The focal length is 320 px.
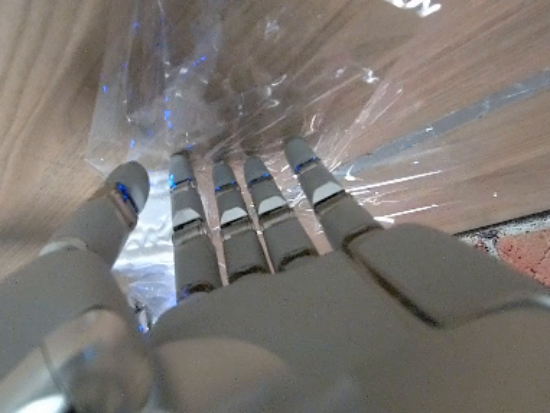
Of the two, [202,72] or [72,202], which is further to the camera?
[72,202]

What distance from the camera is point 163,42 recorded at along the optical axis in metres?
0.112

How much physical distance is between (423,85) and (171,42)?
0.403 ft

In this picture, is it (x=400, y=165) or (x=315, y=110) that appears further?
(x=400, y=165)

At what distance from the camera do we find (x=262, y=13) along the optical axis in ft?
0.374

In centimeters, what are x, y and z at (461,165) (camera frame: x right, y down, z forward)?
(12.7, -2.7, 26.2)

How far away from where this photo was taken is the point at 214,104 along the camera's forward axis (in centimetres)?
14.0

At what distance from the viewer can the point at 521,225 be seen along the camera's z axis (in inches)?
16.15

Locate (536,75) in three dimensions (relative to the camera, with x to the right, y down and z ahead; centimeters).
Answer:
(12.0, -5.8, 18.3)

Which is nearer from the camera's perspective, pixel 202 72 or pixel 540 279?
pixel 202 72

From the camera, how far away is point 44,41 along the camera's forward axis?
10.1cm

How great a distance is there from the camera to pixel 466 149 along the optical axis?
243 millimetres

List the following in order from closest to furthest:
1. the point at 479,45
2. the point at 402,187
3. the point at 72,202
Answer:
the point at 479,45, the point at 72,202, the point at 402,187

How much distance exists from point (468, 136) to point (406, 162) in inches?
1.38

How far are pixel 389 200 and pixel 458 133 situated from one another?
0.092m

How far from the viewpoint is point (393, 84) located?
0.167 metres

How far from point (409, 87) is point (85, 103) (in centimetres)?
15.3

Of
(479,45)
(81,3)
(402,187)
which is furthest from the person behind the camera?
(402,187)

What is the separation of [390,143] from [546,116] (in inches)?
3.24

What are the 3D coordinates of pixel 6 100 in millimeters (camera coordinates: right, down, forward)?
(-118, -43, 118)

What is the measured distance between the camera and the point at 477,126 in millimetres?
217

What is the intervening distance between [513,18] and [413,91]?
1.60 inches

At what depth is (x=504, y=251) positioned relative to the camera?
1.360 ft
